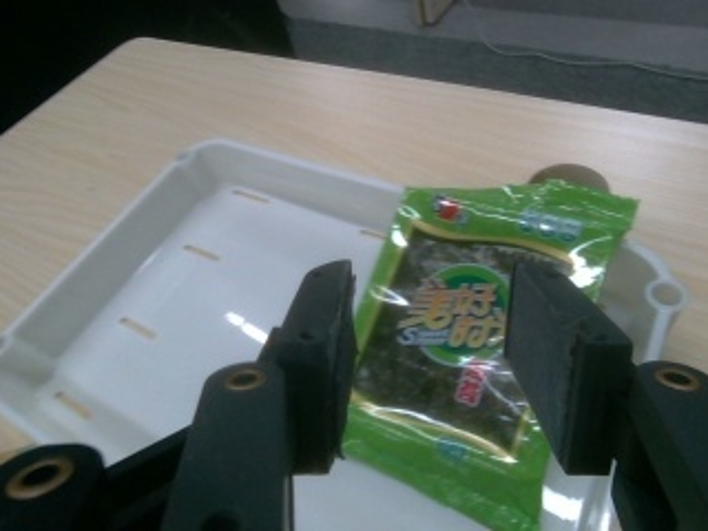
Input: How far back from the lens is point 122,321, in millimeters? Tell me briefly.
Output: Point 122,321 is at a depth of 320 mm.
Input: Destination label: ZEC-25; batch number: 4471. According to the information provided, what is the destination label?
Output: The destination label is ZEC-25.
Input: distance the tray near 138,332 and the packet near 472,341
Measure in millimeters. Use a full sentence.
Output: As the crow flies, the tray near 138,332 to the packet near 472,341 is 211 mm.
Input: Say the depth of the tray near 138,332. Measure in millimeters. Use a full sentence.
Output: Relative to the camera, the tray near 138,332 sits at a depth of 311 mm.
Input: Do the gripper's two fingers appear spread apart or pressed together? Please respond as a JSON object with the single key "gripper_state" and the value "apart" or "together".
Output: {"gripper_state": "apart"}
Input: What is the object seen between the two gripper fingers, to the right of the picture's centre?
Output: A green packet of seaweed
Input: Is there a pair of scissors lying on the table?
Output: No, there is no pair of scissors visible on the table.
